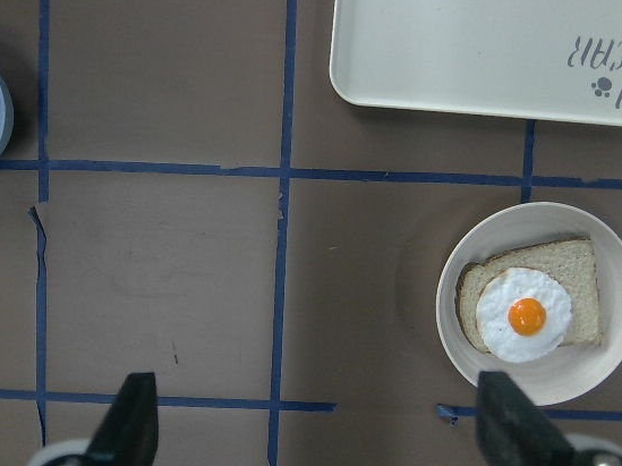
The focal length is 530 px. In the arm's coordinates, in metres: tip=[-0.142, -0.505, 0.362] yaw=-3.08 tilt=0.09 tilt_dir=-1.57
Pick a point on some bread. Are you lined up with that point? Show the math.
Bread: pixel (567, 262)
Where the gripper would land: (285, 245)
Gap right in the picture: about 0.270 m
Gap up in the picture: about -0.019 m
Picture right, in the arm's axes = (cos(yaw), sin(yaw)) = (cos(-3.08), sin(-3.08)) = (-0.998, -0.062)
Picture up, in the arm's axes = (-sin(yaw), cos(yaw)) = (0.062, -0.998)
Move = gap right * picture right + gap up * picture up = 0.270 * (-0.998, -0.062) + (-0.019) * (0.062, -0.998) = (-0.271, 0.002) m
New position = tip + move = (-0.142, -0.505) + (-0.271, 0.002) = (-0.413, -0.503) m
Distance to move = sqrt((-0.271)^2 + 0.002^2) = 0.271 m
Lined up (within 0.02 m)? 0.271 >= 0.02, so no
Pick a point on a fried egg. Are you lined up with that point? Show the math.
Fried egg: pixel (523, 314)
Where the gripper would land: (285, 245)
Gap right in the picture: about 0.224 m
Gap up in the picture: about -0.066 m
Picture right, in the arm's axes = (cos(yaw), sin(yaw)) = (cos(-3.08), sin(-3.08)) = (-0.998, -0.062)
Picture up, in the arm's axes = (-sin(yaw), cos(yaw)) = (0.062, -0.998)
Move = gap right * picture right + gap up * picture up = 0.224 * (-0.998, -0.062) + (-0.066) * (0.062, -0.998) = (-0.228, 0.052) m
New position = tip + move = (-0.142, -0.505) + (-0.228, 0.052) = (-0.370, -0.453) m
Distance to move = sqrt((-0.228)^2 + 0.052^2) = 0.234 m
Lined up (within 0.02 m)? 0.234 >= 0.02, so no
